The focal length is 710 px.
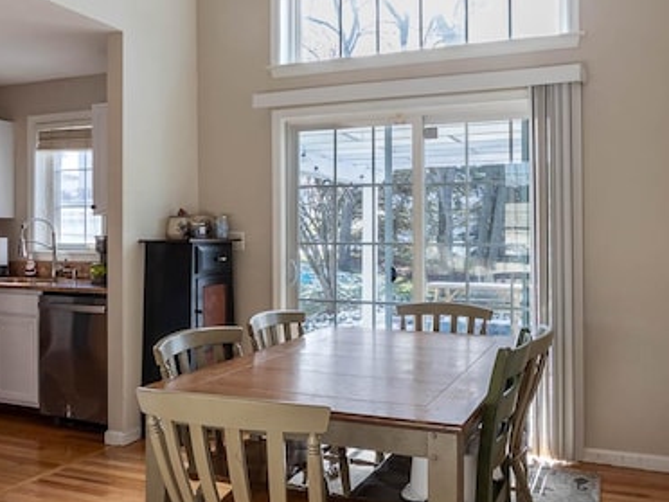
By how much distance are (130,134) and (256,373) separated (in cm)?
243

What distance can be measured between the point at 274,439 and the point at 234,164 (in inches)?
141

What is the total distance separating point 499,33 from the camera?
4.37 metres

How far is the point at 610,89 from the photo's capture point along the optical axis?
13.3 ft

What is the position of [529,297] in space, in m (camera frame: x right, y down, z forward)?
(1.13, 0.28, 4.19)

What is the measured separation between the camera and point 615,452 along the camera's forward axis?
401 cm

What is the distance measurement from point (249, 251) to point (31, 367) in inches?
67.3

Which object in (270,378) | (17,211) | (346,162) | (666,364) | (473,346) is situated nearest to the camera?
(270,378)

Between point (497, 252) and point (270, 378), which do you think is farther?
point (497, 252)

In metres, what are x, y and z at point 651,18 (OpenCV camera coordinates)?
(1.69, -1.23, 3.99)

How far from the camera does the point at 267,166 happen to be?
15.8 ft

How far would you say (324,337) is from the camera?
10.7ft

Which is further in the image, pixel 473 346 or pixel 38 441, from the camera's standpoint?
pixel 38 441

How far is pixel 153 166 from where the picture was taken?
4.54 m

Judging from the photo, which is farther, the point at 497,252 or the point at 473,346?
the point at 497,252

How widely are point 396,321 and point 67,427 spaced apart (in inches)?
92.1

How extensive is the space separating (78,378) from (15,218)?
1919 millimetres

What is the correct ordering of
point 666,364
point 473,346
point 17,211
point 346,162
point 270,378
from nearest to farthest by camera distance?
point 270,378 < point 473,346 < point 666,364 < point 346,162 < point 17,211

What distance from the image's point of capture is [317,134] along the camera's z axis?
15.8 feet

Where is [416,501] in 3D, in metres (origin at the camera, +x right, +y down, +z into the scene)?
(0.25, 0.76, 2.12)

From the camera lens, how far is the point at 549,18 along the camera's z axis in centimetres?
428

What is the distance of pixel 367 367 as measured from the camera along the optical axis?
2518 mm

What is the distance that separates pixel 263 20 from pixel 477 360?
10.3 ft
